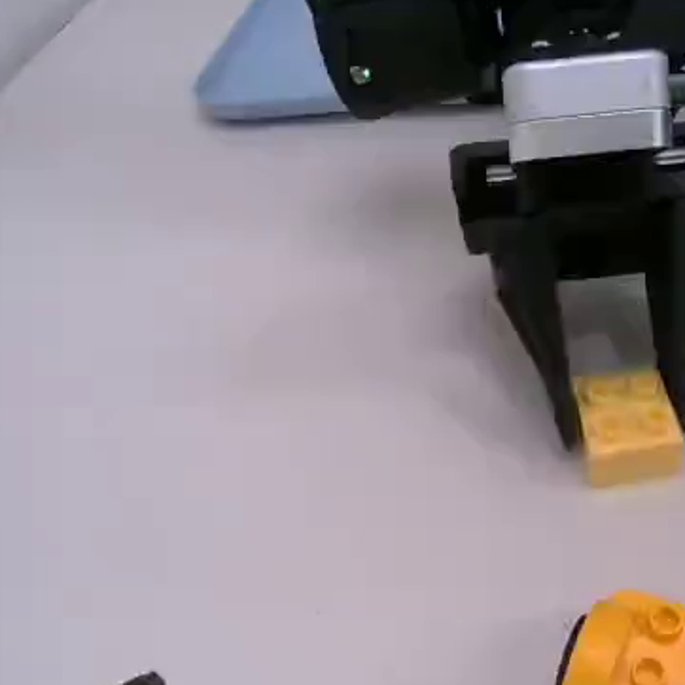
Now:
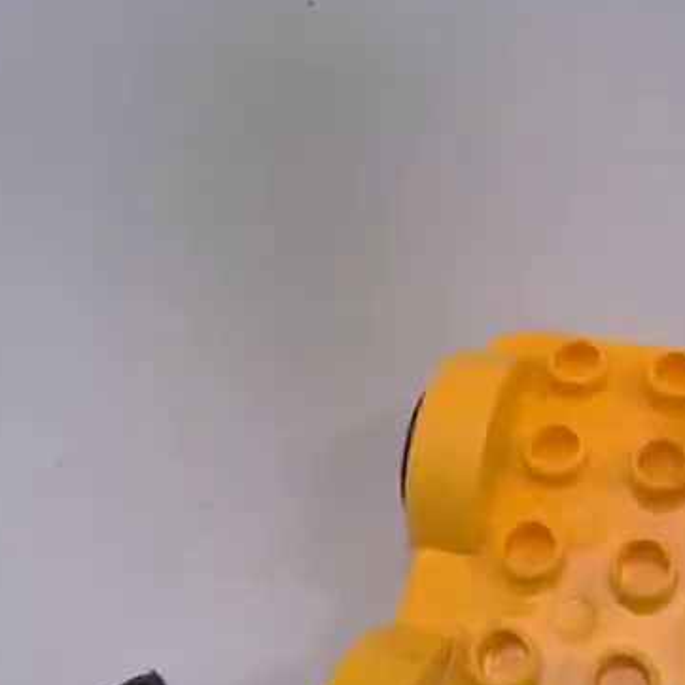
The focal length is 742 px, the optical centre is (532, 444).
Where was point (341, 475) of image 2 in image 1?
[502, 655]
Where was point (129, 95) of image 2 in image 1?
[368, 346]
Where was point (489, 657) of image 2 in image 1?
out of view
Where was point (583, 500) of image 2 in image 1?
out of view
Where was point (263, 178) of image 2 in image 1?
[460, 430]
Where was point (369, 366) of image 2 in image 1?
[525, 582]
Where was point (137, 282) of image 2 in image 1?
[371, 492]
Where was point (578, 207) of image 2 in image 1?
[670, 492]
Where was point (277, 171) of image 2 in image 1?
[469, 426]
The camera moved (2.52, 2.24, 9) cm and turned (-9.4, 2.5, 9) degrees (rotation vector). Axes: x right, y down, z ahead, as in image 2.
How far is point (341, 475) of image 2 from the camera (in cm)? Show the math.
Match in image 1: (502, 655)
Lens distortion: small
Corrected for the turn = (502, 655) rotated by (9.4, -2.5, -9) degrees = (494, 533)
Disparity in x = 494 − 341 = 153 px
Pixels from centre = 494 − 532 = -38 px
Depth = (focal length × move right − pixels from centre × move ahead) ÷ disparity = (742 × 2.52 − (-38) × 9) ÷ 153 = (1869.84 − (-342)) ÷ 153 = 2211.84 ÷ 153 = 14.5 cm
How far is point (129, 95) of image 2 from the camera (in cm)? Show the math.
Match in image 1: (368, 346)
Lens distortion: small
Corrected for the turn = (368, 346) rotated by (9.4, -2.5, -9) degrees = (304, 248)
Disparity in x = 304 − 129 = 175 px
Pixels from centre = 304 − 532 = -228 px
Depth = (focal length × move right − pixels from centre × move ahead) ÷ disparity = (742 × 2.52 − (-228) × 9) ÷ 175 = (1869.84 − (-2052)) ÷ 175 = 3921.84 ÷ 175 = 22.4 cm
